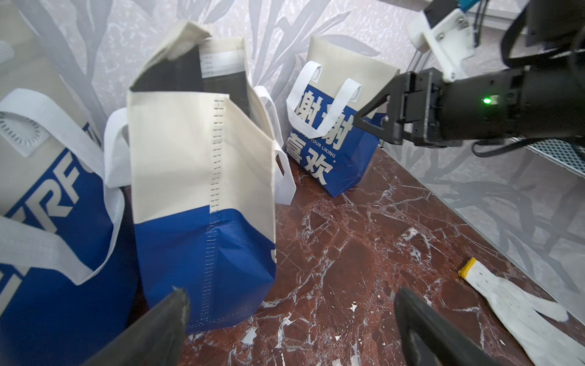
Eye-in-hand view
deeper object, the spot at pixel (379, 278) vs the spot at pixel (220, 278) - the spot at pixel (379, 278)
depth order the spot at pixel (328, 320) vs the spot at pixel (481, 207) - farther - the spot at pixel (481, 207)
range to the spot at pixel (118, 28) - 0.333 metres
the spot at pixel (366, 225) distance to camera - 0.441 metres
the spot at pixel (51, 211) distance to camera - 0.151 metres
